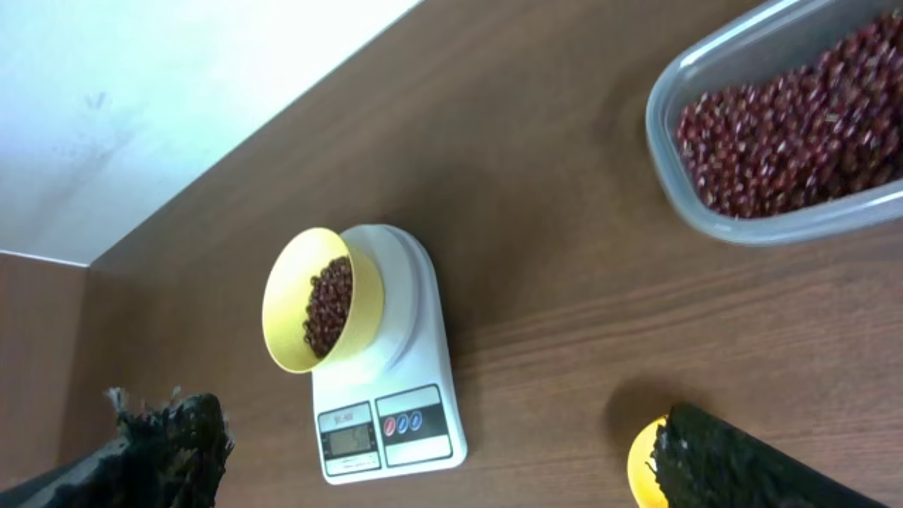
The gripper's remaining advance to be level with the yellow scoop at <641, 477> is 4.5 inches.
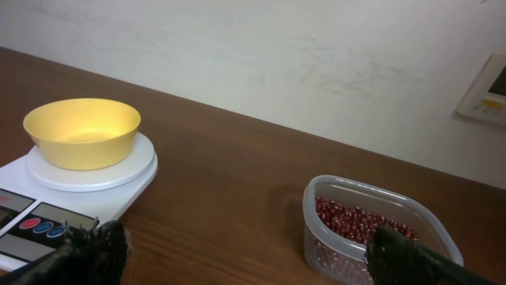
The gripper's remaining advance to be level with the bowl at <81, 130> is 9.9 inches.
